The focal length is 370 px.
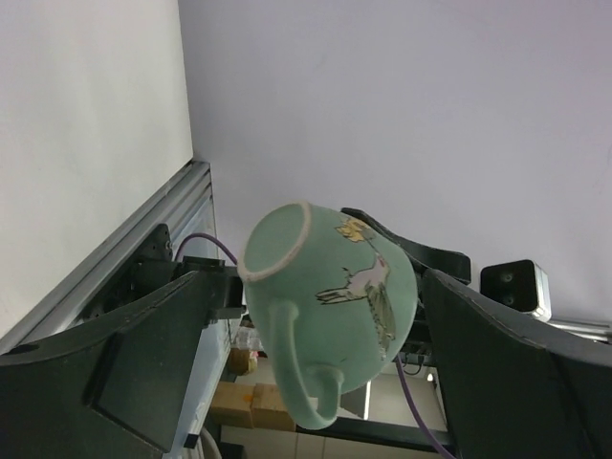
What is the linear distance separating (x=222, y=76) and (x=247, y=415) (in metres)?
3.686

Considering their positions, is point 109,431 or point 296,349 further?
point 296,349

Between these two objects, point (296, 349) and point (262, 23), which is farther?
point (262, 23)

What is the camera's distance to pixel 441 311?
125 mm

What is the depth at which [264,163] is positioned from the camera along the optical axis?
74.0 cm

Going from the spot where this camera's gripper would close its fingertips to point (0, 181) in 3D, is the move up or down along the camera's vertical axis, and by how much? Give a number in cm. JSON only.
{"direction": "up", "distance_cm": 5.8}

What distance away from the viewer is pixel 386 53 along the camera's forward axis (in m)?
0.604

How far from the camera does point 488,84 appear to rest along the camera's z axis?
60.8 cm

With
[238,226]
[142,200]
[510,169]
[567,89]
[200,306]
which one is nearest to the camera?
[200,306]

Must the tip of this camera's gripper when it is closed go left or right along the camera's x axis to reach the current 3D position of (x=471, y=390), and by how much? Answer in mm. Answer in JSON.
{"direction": "right", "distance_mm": 43}

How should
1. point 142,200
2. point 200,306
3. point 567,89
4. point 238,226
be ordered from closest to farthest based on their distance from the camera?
point 200,306
point 142,200
point 567,89
point 238,226

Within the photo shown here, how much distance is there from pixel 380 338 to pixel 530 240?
71.7 cm

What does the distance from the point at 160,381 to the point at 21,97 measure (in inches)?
12.62

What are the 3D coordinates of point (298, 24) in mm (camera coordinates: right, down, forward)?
(-19, -331, 597)

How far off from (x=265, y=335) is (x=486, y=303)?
0.092 m

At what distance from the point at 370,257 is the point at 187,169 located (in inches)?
24.28

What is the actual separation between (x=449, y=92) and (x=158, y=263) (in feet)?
1.746

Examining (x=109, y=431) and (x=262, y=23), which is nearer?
(x=109, y=431)

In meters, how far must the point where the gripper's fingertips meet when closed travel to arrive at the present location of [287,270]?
0.012

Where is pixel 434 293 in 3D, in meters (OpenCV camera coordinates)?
(0.044, 0.022, 0.132)

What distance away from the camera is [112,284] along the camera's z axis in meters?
0.454

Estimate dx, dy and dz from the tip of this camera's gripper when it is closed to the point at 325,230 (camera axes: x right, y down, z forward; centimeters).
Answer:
(0.6, -1.9, 1.6)

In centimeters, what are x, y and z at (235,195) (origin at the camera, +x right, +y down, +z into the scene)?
(-15.8, -7.3, 78.8)

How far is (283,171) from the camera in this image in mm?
742

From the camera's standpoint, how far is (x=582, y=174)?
66.2 cm

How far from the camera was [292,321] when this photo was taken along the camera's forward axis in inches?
5.88

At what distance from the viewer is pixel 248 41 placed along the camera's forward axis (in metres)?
0.619
